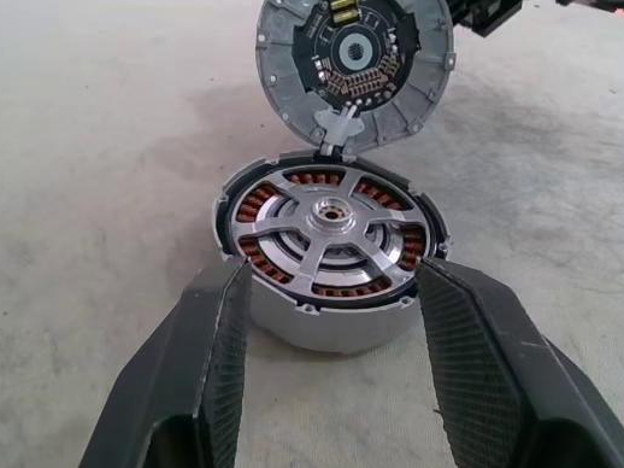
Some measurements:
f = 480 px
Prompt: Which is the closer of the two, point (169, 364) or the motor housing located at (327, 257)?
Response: point (169, 364)

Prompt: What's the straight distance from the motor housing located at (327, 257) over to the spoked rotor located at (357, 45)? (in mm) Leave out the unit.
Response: 86

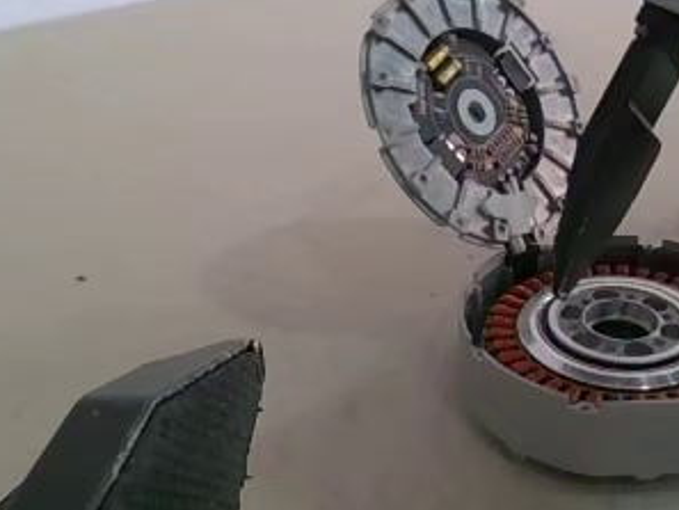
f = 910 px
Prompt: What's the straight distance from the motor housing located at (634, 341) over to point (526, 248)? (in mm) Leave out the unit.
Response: 46

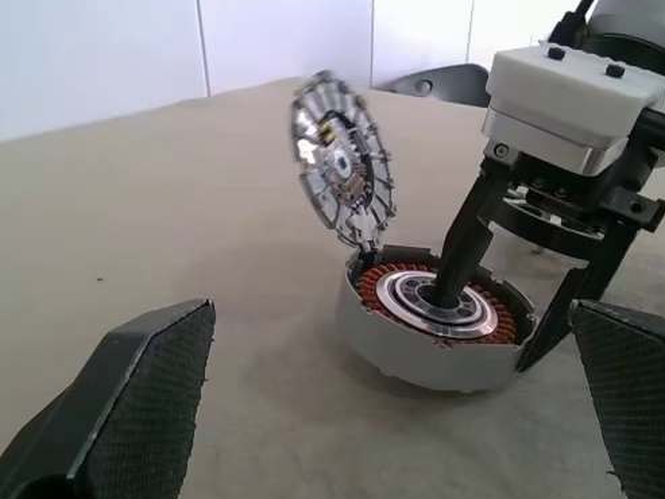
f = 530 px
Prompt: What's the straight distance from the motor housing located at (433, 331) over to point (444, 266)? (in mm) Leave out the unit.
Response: 29

